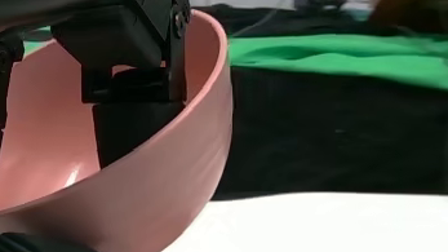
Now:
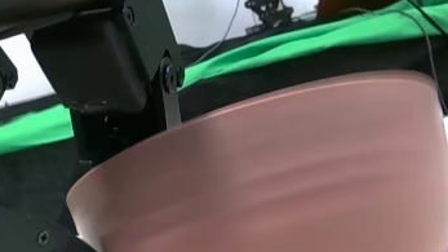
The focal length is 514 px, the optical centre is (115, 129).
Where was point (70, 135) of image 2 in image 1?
hidden
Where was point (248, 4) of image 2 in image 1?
out of view
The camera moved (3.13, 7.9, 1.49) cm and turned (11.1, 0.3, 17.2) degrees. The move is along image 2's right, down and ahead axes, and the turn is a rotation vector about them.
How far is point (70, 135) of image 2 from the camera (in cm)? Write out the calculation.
In image 1: hidden, so can't triangulate
Depth ≈ 77.8 cm
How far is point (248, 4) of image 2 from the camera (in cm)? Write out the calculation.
In image 1: out of view, so can't triangulate
Depth ≈ 120.1 cm
